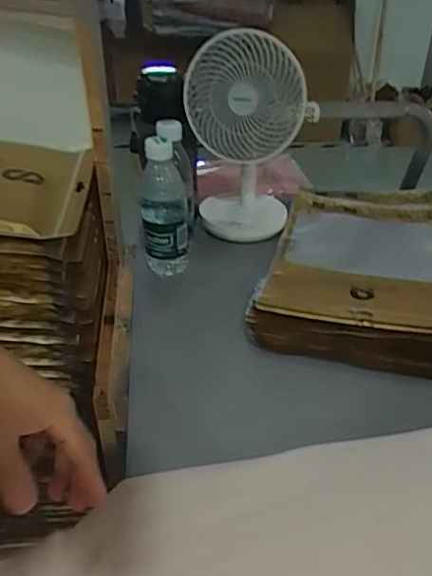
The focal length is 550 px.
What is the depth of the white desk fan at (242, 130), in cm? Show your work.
Edge pixels: (245, 27), (245, 243)
Actual size ≈ 30.5 cm
Size in pixels = 243 − 27 = 216 px
Depth = focal length × actual size / size in pixels = 550 × 30.5 / 216 = 77.7 cm
